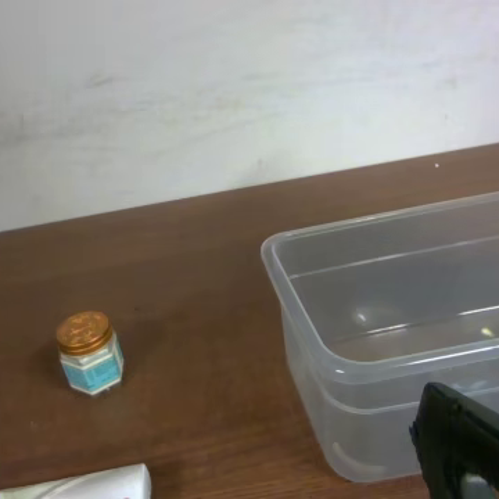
(1) If the camera rolled a half turn around its lens axis, which side of the image would the jar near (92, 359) be on, left or right?
Solution: Right.
(2) Suppose the jar were carried across to the other side of the gripper. Would the gripper then be to the left of it, as the camera sees it?
Solution: Yes.
